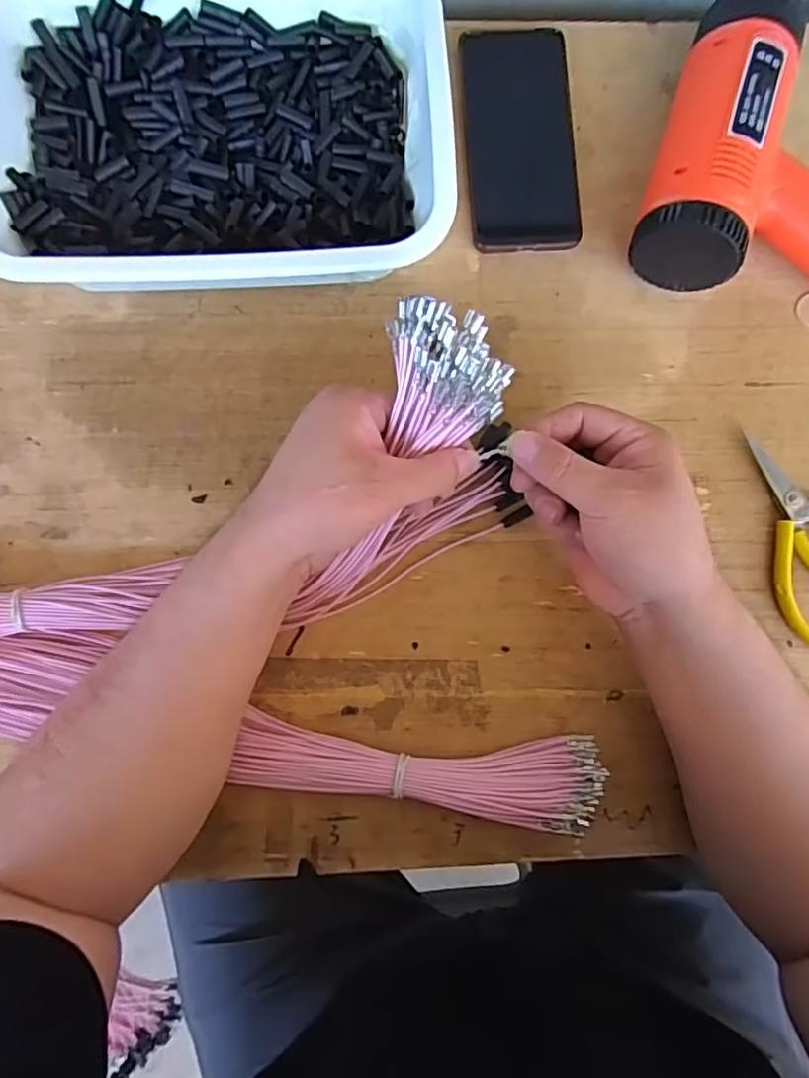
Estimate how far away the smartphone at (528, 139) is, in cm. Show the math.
Edges: (508, 29), (529, 250)
Actual size parallel to the image plane ≈ 16.0 cm
Apparent size = √((529 - 508)² + (250 - 29)²) = 222 px
Focal length ≈ 600 px
Depth = focal length × actual size / apparent size = 600 × 16.0 / 222 = 43.2 cm
